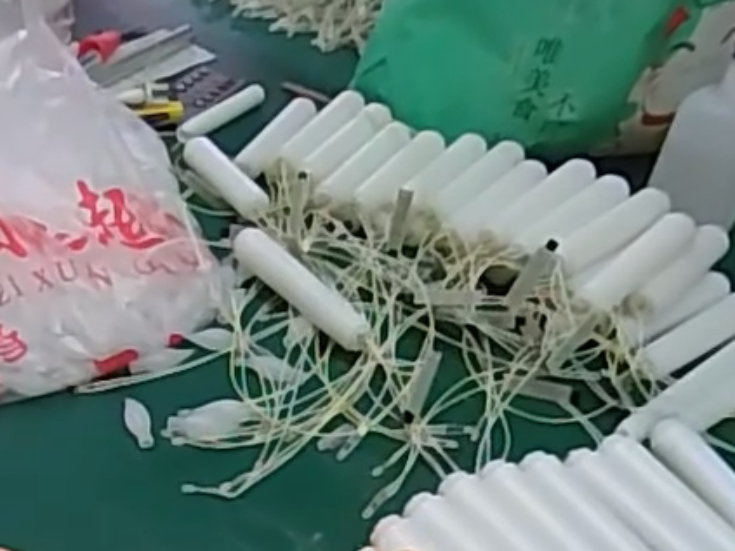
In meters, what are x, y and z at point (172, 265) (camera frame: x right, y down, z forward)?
(-0.099, -0.004, 0.513)

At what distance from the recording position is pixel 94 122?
0.522m

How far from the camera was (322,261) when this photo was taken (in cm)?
55.5

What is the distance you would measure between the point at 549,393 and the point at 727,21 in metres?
0.273

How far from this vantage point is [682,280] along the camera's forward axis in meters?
0.571

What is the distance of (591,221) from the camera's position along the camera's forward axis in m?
0.577

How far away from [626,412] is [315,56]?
16.43 inches

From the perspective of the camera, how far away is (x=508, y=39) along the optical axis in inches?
25.24

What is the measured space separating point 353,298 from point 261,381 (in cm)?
7.5

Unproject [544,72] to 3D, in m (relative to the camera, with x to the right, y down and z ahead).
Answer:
(0.096, -0.113, 0.637)

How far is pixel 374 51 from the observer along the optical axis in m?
0.709

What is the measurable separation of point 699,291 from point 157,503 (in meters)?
0.308

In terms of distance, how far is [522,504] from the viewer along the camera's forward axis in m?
0.438

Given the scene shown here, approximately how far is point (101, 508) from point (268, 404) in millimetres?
94

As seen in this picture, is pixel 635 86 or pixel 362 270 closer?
pixel 362 270

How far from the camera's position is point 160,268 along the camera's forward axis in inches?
20.02

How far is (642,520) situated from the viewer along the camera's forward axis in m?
0.446

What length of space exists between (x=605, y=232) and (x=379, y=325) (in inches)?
5.05

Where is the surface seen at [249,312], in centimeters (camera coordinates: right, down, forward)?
(-6.4, 2.0, 54.3)
